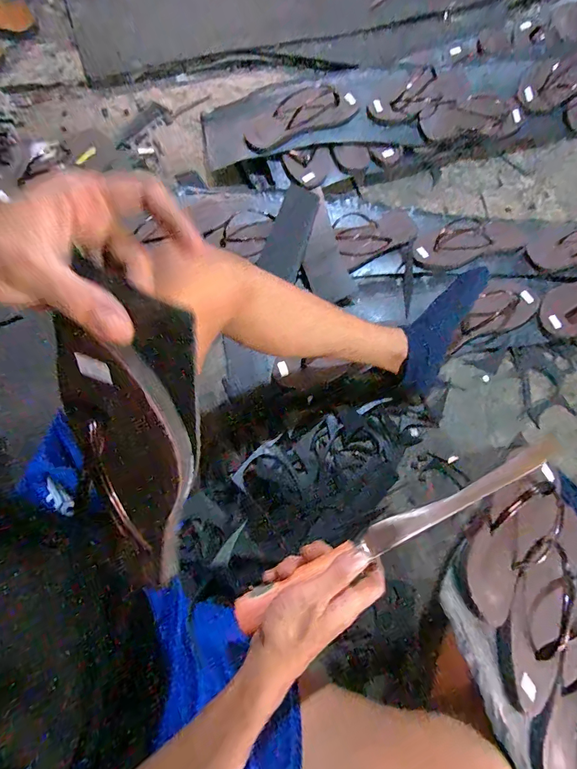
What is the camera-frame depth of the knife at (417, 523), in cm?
35.8
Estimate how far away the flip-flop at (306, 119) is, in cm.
76.8
